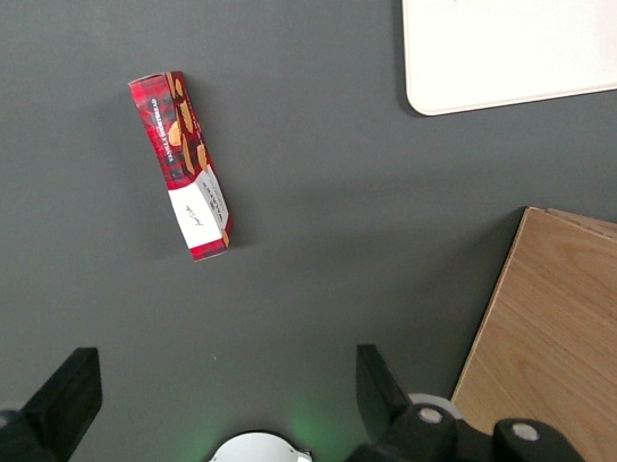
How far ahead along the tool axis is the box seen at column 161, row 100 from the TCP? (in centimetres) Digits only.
32.2
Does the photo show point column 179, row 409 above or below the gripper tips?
below
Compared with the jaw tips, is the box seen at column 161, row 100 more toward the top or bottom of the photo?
top
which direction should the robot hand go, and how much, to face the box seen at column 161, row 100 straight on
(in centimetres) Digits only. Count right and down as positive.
(-8.6, -11.4)
